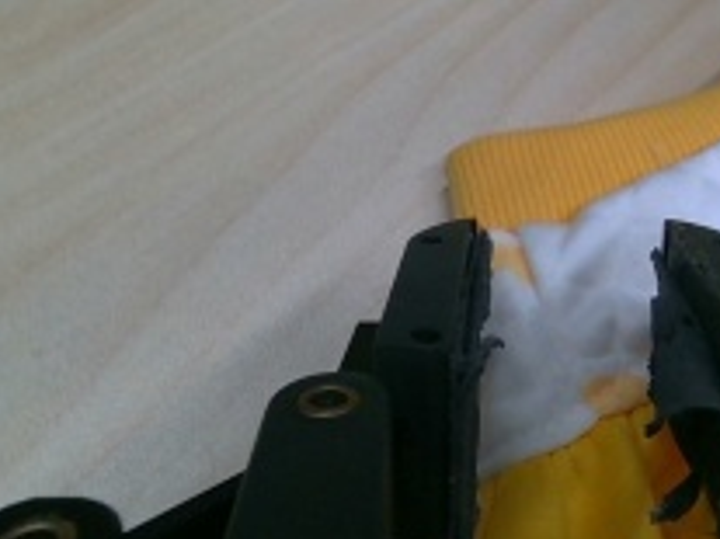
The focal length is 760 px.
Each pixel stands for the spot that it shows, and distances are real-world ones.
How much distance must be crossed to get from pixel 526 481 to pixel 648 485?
14 millimetres

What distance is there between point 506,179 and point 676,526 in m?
0.06

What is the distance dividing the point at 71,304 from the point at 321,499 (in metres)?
0.09

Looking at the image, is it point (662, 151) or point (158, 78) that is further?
point (158, 78)

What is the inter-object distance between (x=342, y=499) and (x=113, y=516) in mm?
19

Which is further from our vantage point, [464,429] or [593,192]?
[593,192]

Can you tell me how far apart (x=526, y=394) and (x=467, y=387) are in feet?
0.05

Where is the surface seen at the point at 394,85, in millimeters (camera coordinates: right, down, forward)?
(7, -37, 153)

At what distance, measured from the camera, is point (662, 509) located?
0.255ft

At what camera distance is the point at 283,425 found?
69 mm

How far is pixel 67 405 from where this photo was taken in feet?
0.43

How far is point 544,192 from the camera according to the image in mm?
108

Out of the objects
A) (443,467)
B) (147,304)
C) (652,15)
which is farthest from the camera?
(652,15)

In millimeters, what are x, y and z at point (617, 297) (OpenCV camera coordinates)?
(34, 4, 95)

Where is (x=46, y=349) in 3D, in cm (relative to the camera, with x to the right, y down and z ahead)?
(-4.9, 1.3, 13.4)

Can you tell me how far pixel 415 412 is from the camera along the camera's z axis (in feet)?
0.25

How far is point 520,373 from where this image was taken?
0.308 feet

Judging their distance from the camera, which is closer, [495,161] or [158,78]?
[495,161]

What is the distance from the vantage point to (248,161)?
0.15m

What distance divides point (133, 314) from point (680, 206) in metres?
0.09

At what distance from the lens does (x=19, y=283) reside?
13.8cm

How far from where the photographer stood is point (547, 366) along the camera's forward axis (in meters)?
0.09

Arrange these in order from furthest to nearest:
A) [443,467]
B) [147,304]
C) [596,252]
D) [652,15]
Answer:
[652,15] > [147,304] > [596,252] > [443,467]
